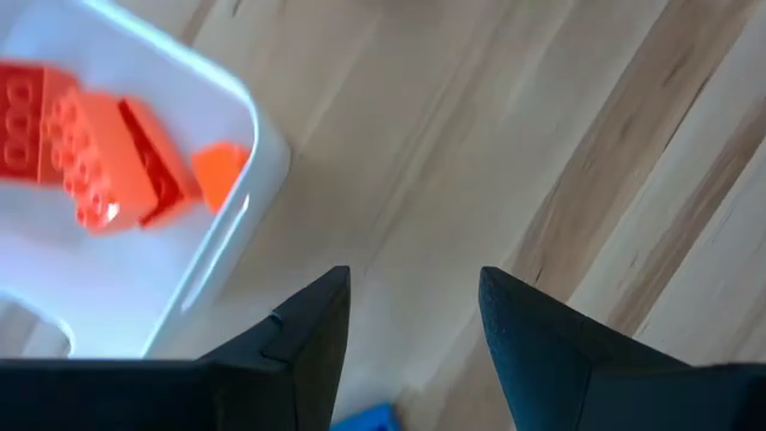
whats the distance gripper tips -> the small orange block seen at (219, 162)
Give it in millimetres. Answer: 129 mm from the fingertips.
